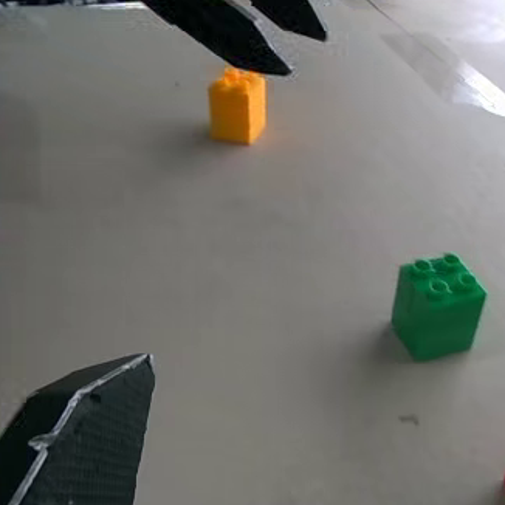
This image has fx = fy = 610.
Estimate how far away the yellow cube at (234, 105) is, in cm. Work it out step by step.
Physical span: about 4.2 cm
Opposite edges: (209, 105), (267, 105)
Apparent span = 267 - 209 = 58 px
Depth = focal length * physical span / apparent span = 610 * 4.2 / 58 = 44.2 cm
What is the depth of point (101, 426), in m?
0.078
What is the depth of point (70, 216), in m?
0.359
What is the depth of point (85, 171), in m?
0.395
